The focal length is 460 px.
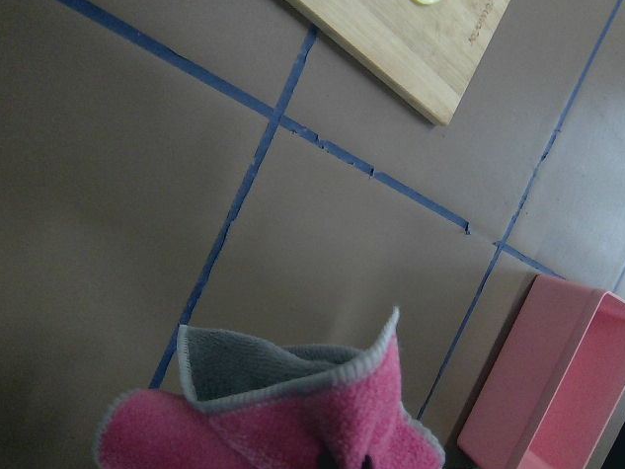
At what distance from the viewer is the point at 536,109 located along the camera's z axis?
596 mm

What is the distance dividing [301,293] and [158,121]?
0.220 metres

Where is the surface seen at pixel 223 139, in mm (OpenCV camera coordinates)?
(-75, -80, 388)

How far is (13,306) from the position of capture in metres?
0.339

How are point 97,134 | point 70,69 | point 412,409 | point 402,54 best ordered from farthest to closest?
point 412,409 → point 402,54 → point 97,134 → point 70,69

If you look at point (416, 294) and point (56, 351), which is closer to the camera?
point (56, 351)

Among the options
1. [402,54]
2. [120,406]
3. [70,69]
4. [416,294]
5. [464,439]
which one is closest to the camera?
[120,406]

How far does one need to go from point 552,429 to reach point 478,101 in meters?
0.632

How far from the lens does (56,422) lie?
38.0 centimetres

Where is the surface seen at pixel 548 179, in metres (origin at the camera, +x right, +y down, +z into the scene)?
(0.337, -0.079, 0.655)

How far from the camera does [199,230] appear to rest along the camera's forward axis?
39.9cm

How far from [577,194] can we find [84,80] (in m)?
0.688

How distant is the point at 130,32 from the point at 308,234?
0.233 metres

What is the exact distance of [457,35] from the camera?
1.544 ft

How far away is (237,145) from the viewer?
0.395 meters

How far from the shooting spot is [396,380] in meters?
0.156

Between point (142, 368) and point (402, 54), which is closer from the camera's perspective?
point (142, 368)

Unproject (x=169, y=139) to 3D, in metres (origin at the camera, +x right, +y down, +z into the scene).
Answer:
(-0.113, -0.075, 0.364)

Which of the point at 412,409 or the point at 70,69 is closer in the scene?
the point at 70,69

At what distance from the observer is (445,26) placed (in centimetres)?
45.9

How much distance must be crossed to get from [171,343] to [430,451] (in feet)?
0.969

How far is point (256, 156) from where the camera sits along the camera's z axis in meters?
0.408

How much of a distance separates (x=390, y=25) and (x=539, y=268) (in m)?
0.467
